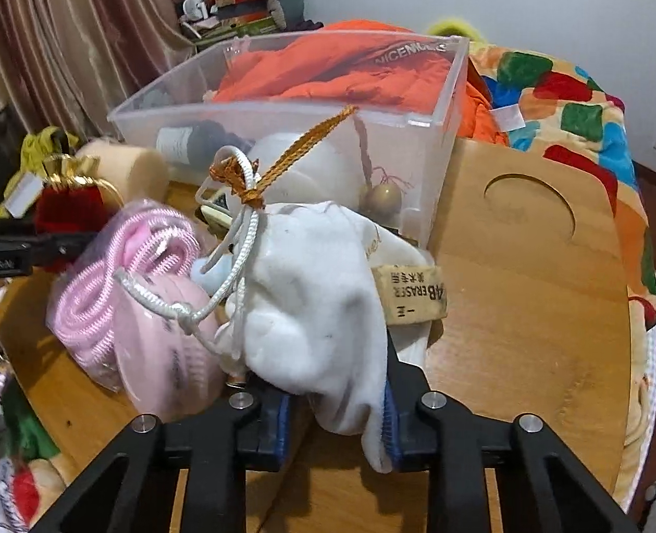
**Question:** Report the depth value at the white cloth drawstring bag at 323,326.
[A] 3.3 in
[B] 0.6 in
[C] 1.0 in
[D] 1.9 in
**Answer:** A

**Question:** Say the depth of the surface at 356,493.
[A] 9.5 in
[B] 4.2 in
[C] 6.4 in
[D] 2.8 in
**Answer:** B

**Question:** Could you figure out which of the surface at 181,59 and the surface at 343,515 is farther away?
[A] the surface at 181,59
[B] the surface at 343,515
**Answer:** A

